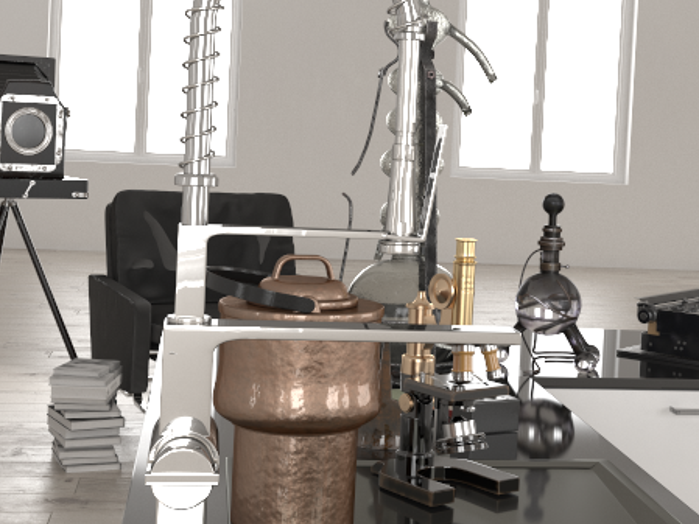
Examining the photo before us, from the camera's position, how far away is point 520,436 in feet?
6.23

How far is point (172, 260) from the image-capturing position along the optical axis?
19.7 ft

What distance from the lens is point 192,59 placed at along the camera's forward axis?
1013 millimetres

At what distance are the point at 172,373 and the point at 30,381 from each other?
5852 mm

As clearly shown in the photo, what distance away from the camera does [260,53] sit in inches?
508

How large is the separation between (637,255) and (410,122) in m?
12.7

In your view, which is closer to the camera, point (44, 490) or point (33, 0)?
point (44, 490)

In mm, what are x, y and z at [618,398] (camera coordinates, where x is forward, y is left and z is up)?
(2375, -466, -237)

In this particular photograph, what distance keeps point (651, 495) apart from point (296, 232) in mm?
759

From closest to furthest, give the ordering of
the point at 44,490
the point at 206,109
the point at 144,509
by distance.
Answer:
the point at 206,109, the point at 144,509, the point at 44,490

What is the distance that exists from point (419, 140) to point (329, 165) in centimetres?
1082

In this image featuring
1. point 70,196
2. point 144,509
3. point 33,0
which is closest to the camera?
point 144,509

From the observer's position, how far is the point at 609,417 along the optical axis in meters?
2.38

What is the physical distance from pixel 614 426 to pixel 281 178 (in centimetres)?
1078

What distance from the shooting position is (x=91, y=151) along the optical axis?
1299 cm

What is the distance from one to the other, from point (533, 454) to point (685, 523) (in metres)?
0.32

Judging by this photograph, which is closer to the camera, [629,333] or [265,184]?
[629,333]

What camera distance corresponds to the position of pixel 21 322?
334 inches

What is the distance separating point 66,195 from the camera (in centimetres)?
569

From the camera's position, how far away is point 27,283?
10342 millimetres

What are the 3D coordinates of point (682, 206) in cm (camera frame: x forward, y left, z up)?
(1347, -331, 55)

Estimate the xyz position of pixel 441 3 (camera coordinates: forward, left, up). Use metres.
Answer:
(13.02, -0.88, 2.47)

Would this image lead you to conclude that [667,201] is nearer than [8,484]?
No
